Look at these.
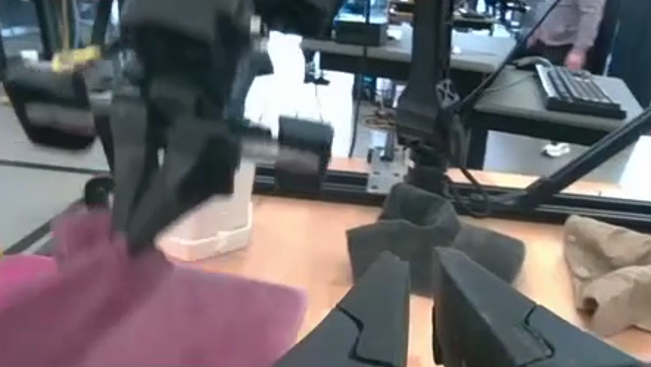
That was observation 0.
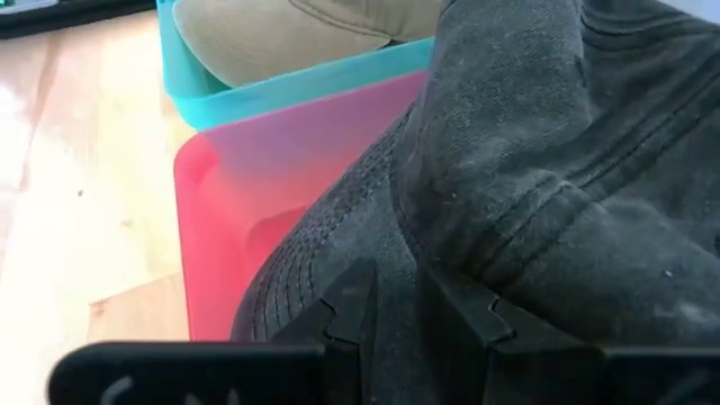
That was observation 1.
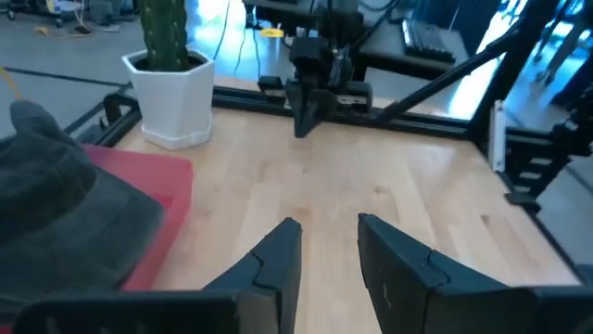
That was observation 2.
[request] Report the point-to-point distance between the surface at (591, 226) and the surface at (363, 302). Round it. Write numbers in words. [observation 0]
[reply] fifty-eight centimetres
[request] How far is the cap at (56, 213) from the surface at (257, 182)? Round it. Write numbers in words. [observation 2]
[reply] twenty-eight centimetres
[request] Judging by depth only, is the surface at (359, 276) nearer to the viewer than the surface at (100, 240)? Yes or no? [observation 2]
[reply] no
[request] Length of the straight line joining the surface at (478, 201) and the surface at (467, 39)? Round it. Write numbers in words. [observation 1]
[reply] six centimetres
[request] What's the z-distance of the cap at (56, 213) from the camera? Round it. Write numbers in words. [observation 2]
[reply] twenty-five centimetres
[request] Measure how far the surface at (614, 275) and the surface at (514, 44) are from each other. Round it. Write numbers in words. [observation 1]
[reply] seven centimetres
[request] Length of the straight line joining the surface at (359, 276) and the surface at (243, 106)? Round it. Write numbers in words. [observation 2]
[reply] forty-six centimetres
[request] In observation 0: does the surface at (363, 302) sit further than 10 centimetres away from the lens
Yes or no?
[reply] no
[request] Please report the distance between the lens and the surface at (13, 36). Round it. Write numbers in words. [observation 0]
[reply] four hundred forty-two centimetres
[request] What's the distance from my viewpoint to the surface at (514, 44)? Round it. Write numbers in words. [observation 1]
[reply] eleven centimetres
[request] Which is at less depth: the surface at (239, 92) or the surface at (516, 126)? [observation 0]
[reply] the surface at (239, 92)
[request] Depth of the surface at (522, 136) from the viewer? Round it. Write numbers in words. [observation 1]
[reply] ten centimetres
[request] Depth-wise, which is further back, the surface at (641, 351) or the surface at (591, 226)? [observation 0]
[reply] the surface at (591, 226)
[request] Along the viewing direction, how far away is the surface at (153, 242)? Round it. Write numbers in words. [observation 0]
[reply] twenty-six centimetres
